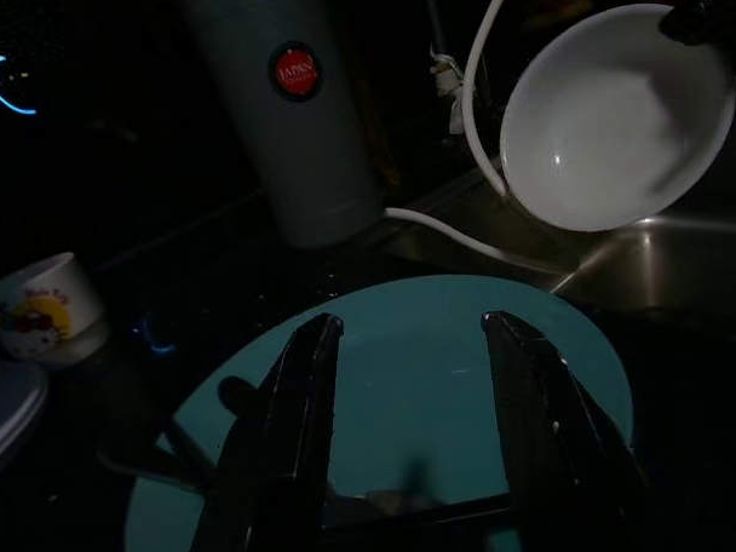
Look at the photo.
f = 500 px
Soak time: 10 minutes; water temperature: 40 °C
- Which of the two, point (35, 348) or point (251, 375), is further from the camera?
- Point (35, 348)
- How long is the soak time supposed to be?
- The soak time is 10 minutes.
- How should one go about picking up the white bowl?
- Grip its rim gently and firmly.
- Which is closer to where the photo was taken from, point (190, 499) or point (182, 287)?
- Point (190, 499)
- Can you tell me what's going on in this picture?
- In a dimly lit scene, black gripper fingers reach over a round teal surface, with a tilted white bowl, a metal sink, a grey cylinder with a red sticker and a small cup with a cartoon character nearby.
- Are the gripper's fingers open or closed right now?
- The gripper is open, with a wide gap between its fingers.
- Say the depth of the plate @ (423, 357).
- ~10.1 inches
